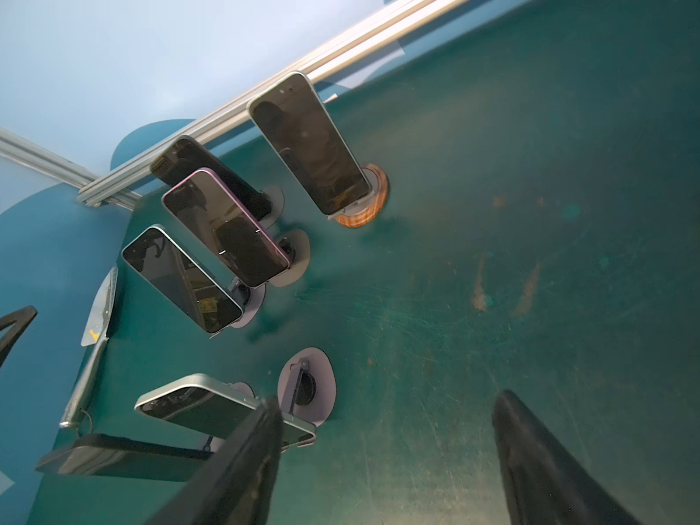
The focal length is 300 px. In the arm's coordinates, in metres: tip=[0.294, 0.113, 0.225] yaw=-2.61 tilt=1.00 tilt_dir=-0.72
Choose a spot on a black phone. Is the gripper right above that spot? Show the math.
Black phone: at (288, 112)
Going straight down, the gripper lands at: (482, 403)
Error right in the picture ≈ -0.131 m
Error up in the picture ≈ 0.251 m
Picture right, in the arm's axes = (cos(yaw), sin(yaw)) = (cos(-2.61), sin(-2.61)) = (-0.862, -0.507)
Picture up, in the arm's axes = (-sin(yaw), cos(yaw)) = (0.507, -0.862)
Move = error right × picture right + error up × picture up = -0.131 × (-0.862, -0.507) + 0.251 × (0.507, -0.862) = (0.240, -0.150) m
Goal = tip + move = (0.294, 0.113) + (0.240, -0.150) = (0.534, -0.037) m
Length of the move = √(0.240² + (-0.150)²) = 0.283 m
Lined up (within 0.02 m)? 0.283 ≥ 0.02, so no
